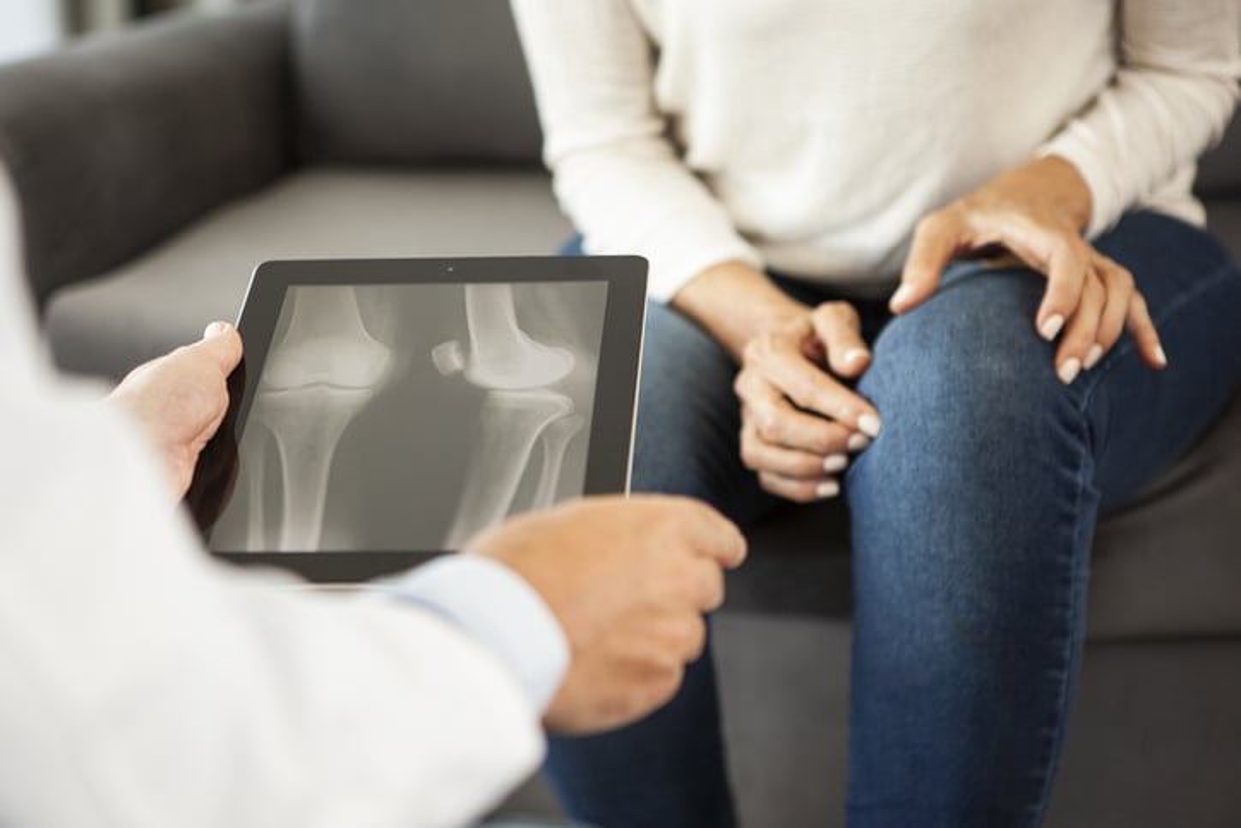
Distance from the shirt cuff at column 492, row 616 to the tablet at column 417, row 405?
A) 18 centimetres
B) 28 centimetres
B)
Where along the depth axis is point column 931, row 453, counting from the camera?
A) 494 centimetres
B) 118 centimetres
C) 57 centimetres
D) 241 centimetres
B)
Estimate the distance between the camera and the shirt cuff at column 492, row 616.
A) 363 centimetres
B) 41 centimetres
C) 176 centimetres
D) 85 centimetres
D)
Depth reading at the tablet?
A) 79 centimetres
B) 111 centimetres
B)
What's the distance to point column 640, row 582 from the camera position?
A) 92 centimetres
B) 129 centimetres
A)
